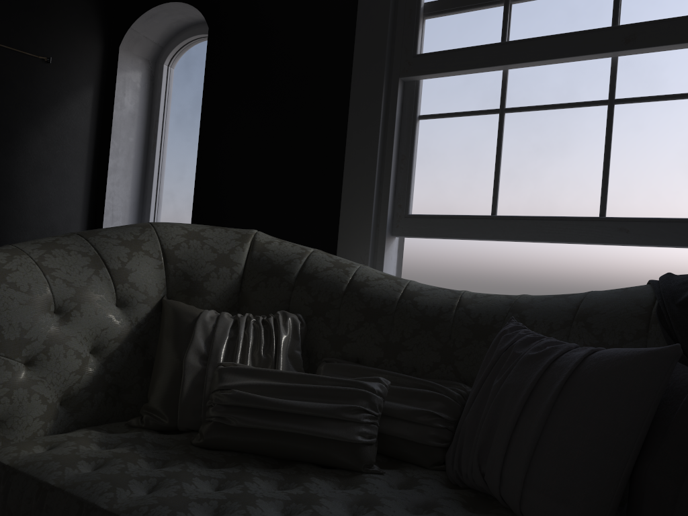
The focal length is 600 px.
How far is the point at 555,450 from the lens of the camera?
131cm

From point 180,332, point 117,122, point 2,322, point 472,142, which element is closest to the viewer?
point 2,322

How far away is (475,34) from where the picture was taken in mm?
2561

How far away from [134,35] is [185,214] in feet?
4.09

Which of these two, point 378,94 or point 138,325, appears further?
point 378,94

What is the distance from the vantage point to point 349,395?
1.66 metres

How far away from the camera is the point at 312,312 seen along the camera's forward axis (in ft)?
7.05

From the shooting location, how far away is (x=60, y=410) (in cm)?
185

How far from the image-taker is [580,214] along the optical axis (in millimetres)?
2340

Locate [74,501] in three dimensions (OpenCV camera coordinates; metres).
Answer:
(-0.61, 0.53, 1.35)

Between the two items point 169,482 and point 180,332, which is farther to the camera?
point 180,332

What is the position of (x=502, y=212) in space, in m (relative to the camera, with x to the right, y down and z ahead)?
(0.67, -0.24, 2.51)

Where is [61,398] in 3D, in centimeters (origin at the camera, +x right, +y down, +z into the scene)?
(-87, 40, 184)

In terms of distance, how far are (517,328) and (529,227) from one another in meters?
0.85

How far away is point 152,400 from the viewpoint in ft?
6.11

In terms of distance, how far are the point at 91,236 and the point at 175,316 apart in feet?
1.37

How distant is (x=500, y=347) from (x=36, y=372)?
1351 mm

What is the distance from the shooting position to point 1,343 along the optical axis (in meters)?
1.69

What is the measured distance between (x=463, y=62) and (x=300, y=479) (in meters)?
1.87

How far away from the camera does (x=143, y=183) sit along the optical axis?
13.9ft

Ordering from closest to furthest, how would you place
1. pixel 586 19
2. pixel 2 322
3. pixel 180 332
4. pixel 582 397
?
pixel 582 397 → pixel 2 322 → pixel 180 332 → pixel 586 19

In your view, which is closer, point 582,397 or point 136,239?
point 582,397

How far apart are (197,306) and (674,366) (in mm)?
1538
